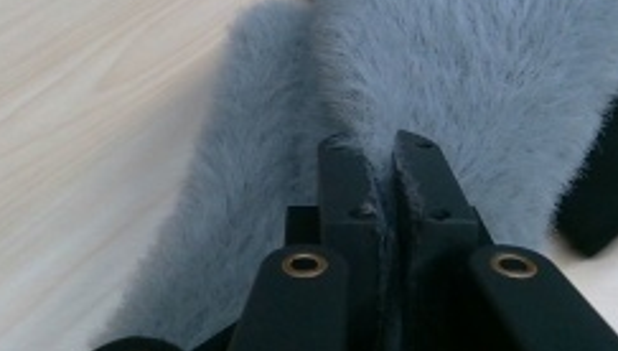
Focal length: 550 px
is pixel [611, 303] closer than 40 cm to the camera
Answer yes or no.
Yes.
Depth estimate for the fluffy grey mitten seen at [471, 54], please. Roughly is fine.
12 cm.
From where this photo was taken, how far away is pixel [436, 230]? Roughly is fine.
8 cm.
